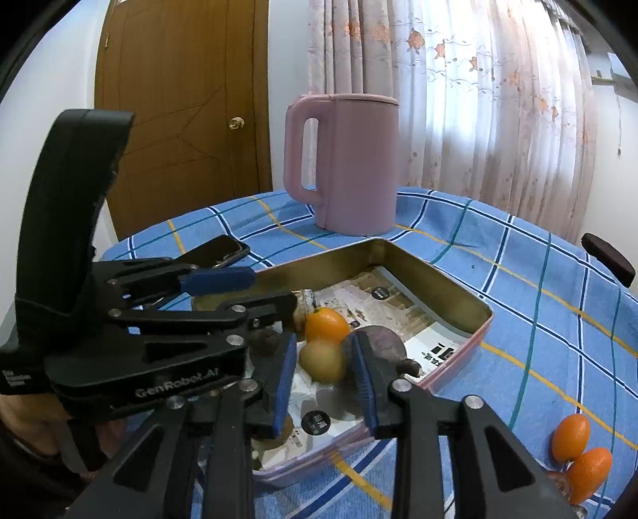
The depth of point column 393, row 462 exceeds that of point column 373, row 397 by 38 mm.
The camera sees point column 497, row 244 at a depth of 295 mm.
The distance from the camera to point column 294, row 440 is 127 mm.
